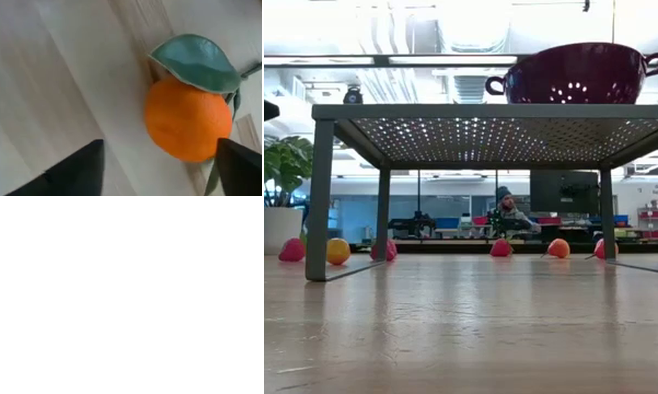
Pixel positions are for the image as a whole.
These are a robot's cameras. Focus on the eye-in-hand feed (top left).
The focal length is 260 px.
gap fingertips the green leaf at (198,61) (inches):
1.7
